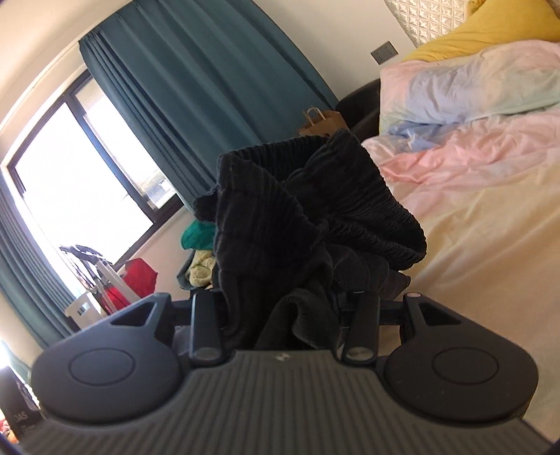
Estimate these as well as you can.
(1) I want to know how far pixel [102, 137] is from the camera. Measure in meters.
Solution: ~1.51 metres
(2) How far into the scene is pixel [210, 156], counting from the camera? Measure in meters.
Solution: ~1.54 metres
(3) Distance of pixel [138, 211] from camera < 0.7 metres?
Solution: No
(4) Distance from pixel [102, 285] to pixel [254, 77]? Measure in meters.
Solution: ~1.55 metres
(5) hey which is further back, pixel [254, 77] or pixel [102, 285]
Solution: Pixel [254, 77]
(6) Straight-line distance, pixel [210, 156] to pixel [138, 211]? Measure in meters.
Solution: ~0.70 metres
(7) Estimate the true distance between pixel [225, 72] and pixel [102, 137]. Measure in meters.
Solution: ~1.02 metres
